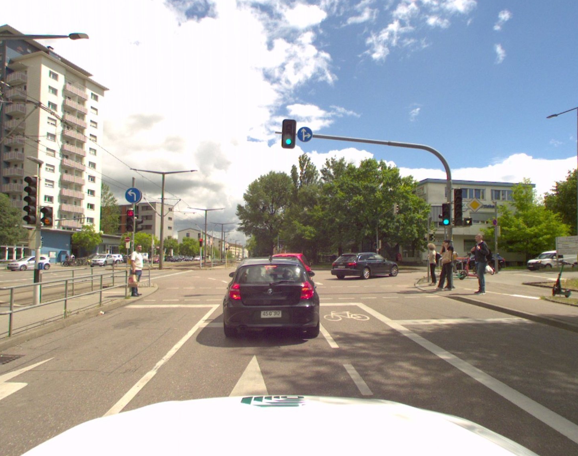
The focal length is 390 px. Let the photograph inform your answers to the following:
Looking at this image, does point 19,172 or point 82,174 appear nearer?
point 19,172

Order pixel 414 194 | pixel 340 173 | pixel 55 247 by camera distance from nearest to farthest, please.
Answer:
pixel 414 194
pixel 340 173
pixel 55 247

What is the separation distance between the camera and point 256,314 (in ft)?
20.4

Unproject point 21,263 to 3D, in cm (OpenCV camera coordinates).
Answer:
(-2570, 341, 3544)

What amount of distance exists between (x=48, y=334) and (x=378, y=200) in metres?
37.1

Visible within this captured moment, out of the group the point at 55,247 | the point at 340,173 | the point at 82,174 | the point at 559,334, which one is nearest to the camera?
the point at 559,334

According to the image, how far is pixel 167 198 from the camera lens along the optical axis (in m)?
37.9

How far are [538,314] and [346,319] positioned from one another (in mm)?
3957

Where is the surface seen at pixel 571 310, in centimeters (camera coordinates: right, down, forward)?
(632, 185, 904)

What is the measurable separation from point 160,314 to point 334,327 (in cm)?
440

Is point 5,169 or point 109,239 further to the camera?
point 109,239

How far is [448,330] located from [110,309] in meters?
8.14

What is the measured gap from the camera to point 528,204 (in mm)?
46864

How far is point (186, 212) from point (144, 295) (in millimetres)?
26567

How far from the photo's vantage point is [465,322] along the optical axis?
8.07 m

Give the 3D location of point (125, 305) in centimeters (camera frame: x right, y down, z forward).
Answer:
(-482, 224, 1093)

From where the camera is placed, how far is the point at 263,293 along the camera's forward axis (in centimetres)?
627

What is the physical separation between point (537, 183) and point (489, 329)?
52.4 m

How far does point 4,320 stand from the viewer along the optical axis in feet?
26.7

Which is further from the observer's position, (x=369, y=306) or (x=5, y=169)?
(x=5, y=169)

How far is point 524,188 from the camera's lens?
155ft

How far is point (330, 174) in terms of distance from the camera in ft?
188

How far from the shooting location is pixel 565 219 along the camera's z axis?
2701 centimetres
